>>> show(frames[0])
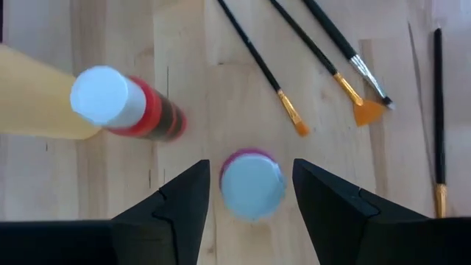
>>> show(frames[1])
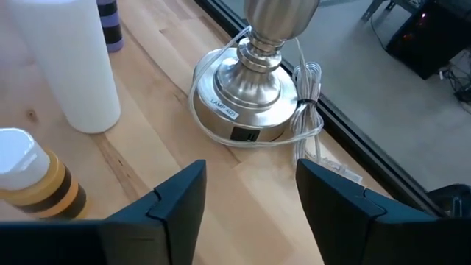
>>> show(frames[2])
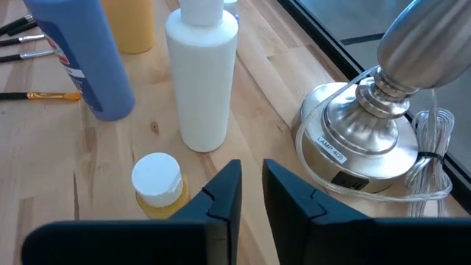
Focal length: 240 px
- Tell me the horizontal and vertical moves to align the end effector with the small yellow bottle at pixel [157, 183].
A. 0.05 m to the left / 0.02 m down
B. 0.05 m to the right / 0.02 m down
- A. 0.05 m to the left / 0.02 m down
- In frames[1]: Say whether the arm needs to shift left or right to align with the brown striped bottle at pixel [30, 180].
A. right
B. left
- B. left
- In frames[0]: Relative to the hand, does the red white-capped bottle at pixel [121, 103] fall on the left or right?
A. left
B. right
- A. left
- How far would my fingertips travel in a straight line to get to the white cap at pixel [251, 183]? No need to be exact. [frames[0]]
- 0.01 m
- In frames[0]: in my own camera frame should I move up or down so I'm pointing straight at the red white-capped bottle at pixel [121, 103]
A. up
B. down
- A. up
